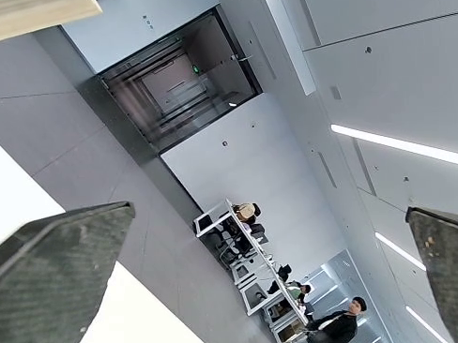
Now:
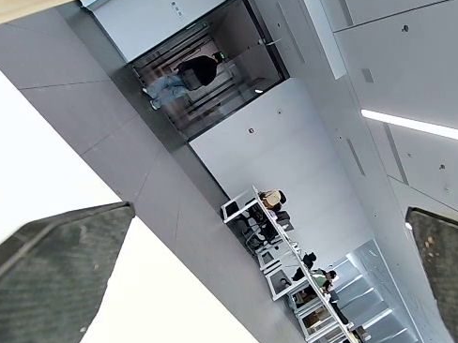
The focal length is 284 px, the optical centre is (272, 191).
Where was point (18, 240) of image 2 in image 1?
on the gripper
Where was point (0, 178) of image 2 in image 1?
out of view
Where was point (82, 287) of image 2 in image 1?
on the gripper
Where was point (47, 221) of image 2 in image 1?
on the gripper
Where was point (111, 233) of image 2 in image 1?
on the gripper
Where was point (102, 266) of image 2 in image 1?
on the gripper
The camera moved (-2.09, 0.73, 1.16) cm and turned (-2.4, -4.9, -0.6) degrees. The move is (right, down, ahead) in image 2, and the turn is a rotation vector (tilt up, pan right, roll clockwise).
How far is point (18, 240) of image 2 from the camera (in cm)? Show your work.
Match in image 1: it moves with the camera, so can't triangulate
Depth ≈ 6.1 cm
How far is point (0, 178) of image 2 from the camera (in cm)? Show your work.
Match in image 1: out of view, so can't triangulate
Depth ≈ 26.6 cm
